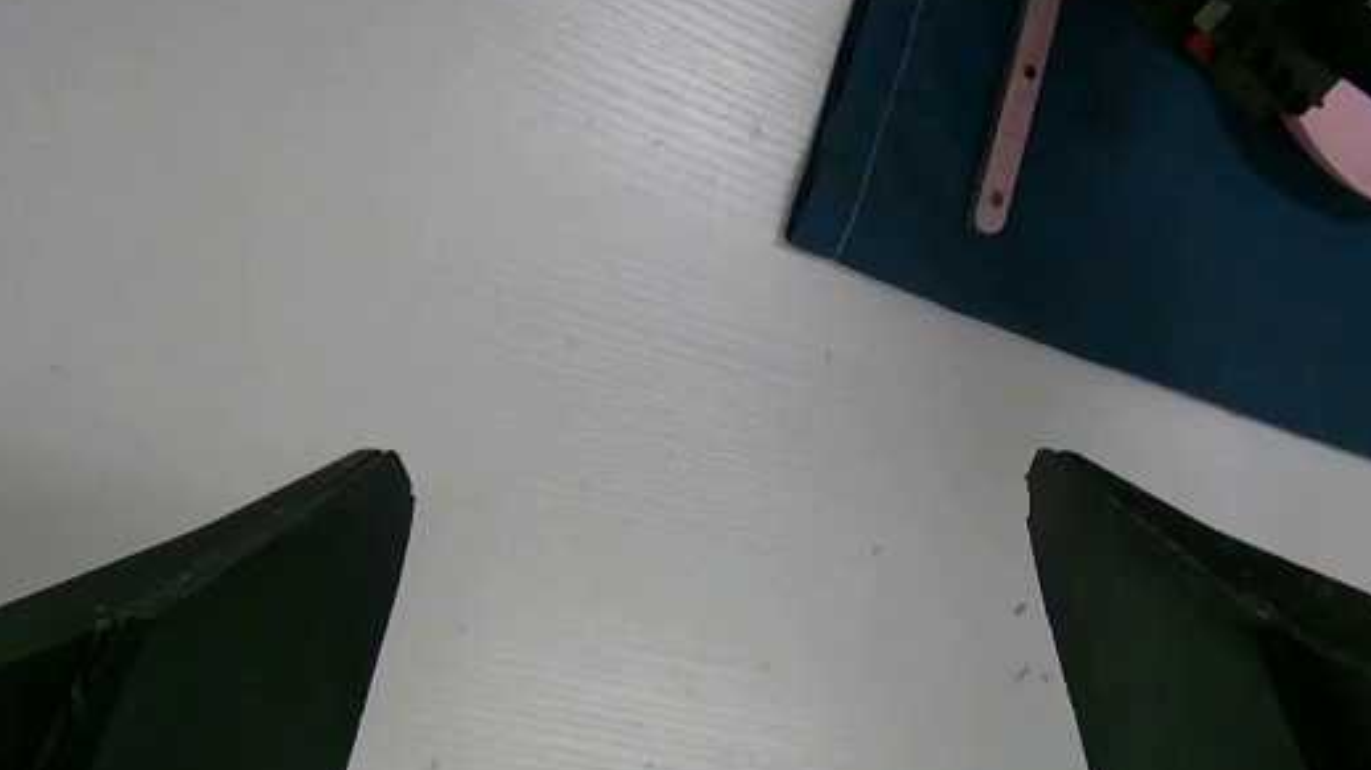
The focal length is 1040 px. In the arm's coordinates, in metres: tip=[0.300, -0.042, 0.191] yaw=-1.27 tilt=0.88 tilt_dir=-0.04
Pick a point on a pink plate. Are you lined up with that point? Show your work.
Pink plate: pixel (1351, 133)
Spot straight below the gripper: (517, 368)
Error right in the picture ≈ 0.339 m
Error up in the picture ≈ 0.086 m
Picture right, in the arm's axes = (cos(yaw), sin(yaw)) = (cos(-1.27), sin(-1.27)) = (0.296, -0.955)
Picture up, in the arm's axes = (-sin(yaw), cos(yaw)) = (0.955, 0.296)
Move = error right × picture right + error up × picture up = 0.339 × (0.296, -0.955) + 0.086 × (0.955, 0.296) = (0.182, -0.298) m
Target = tip + move = (0.300, -0.042) + (0.182, -0.298) = (0.482, -0.340) m
Distance to move = √(0.182² + (-0.298)²) = 0.349 m
Lined up (within 0.02 m)? 0.349 ≥ 0.02, so no
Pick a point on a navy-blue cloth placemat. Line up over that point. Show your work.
Navy-blue cloth placemat: pixel (1176, 250)
Spot straight below the gripper: (517, 368)
Error right in the picture ≈ 0.256 m
Error up in the picture ≈ 0.038 m
Picture right, in the arm's axes = (cos(yaw), sin(yaw)) = (cos(-1.27), sin(-1.27)) = (0.296, -0.955)
Picture up, in the arm's axes = (-sin(yaw), cos(yaw)) = (0.955, 0.296)
Move = error right × picture right + error up × picture up = 0.256 × (0.296, -0.955) + 0.038 × (0.955, 0.296) = (0.112, -0.233) m
Target = tip + move = (0.300, -0.042) + (0.112, -0.233) = (0.412, -0.275) m
Distance to move = √(0.112² + (-0.233)²) = 0.259 m
Lined up before moving (within 0.02 m)? 0.259 ≥ 0.02, so no
